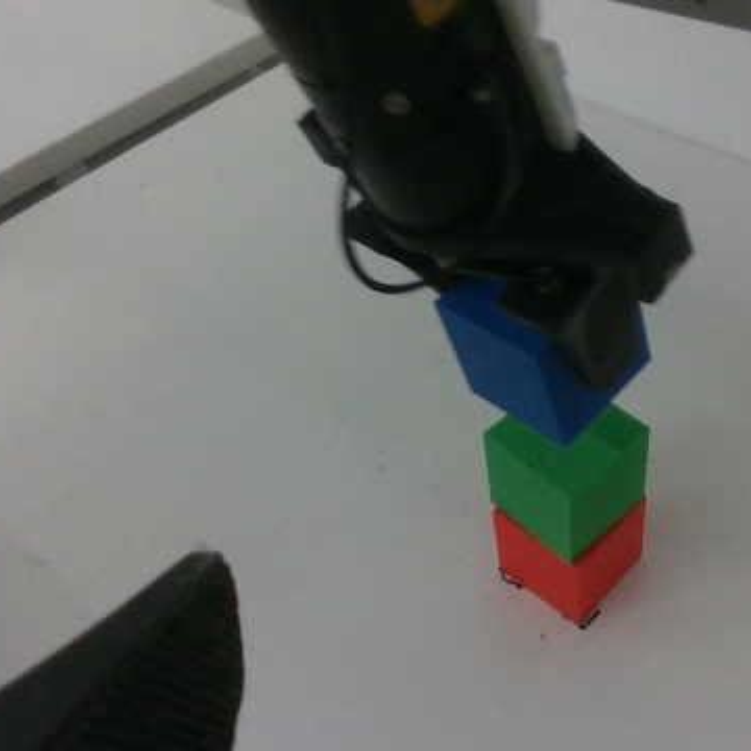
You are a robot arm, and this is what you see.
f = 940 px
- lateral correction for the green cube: right
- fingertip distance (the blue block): 20.5 cm
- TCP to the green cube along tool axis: 23.5 cm
